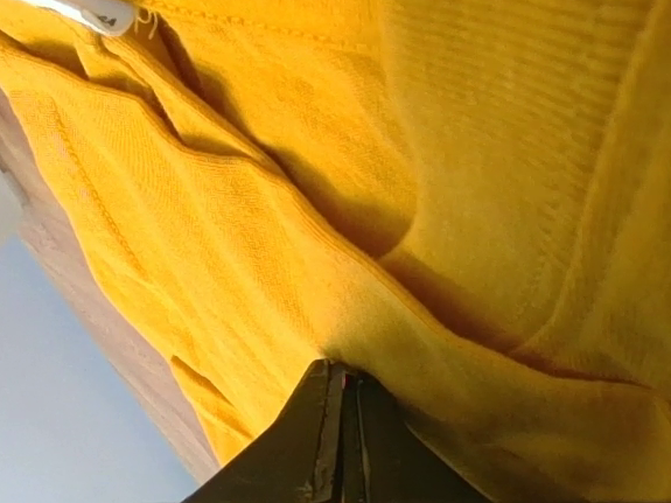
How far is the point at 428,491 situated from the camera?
82mm

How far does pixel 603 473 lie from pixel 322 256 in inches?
2.26

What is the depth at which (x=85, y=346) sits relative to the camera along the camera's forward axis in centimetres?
87.2

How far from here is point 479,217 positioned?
0.103 m

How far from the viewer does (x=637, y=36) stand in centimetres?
7.6

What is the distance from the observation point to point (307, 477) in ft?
0.283

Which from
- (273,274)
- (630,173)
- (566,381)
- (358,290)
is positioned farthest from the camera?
(273,274)

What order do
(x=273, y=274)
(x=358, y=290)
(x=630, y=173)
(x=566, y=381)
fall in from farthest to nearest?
1. (x=273, y=274)
2. (x=358, y=290)
3. (x=566, y=381)
4. (x=630, y=173)

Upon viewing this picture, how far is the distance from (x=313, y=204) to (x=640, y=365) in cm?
6.2

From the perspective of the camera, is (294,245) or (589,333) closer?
(589,333)

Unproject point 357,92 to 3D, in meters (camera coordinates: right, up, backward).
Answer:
(0.003, 0.024, -0.114)

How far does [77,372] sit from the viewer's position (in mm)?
871

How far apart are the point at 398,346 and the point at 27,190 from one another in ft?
1.237

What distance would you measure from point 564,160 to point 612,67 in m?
0.013

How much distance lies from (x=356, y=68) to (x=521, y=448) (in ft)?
0.209

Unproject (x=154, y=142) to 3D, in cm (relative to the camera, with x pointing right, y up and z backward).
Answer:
(-3.7, 2.2, -15.8)

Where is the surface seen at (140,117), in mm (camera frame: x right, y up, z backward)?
(-40, 27, -157)

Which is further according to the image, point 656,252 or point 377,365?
point 377,365

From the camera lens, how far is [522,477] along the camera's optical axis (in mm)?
120

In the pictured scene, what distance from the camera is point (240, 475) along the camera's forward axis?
87 millimetres

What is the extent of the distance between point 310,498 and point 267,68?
74 mm

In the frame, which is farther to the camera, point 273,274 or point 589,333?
point 273,274

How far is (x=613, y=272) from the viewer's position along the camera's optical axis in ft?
0.300
